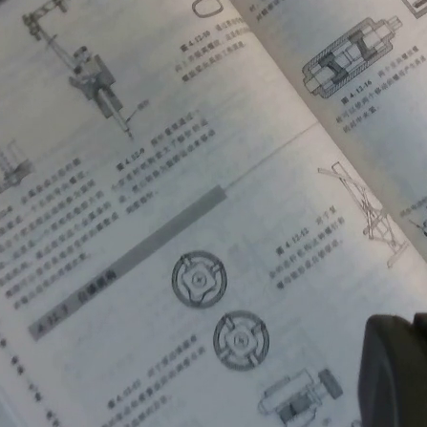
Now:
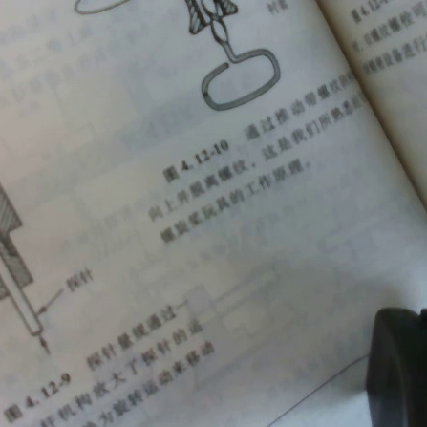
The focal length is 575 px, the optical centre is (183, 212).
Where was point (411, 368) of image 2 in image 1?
on the gripper
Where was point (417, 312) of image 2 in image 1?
on the gripper
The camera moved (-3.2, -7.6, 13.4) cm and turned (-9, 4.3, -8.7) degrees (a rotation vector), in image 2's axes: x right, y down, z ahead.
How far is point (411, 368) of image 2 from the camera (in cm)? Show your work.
In image 1: it moves with the camera, so can't triangulate
Depth ≈ 8.9 cm
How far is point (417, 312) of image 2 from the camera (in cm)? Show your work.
In image 1: it moves with the camera, so can't triangulate
Depth ≈ 12.2 cm
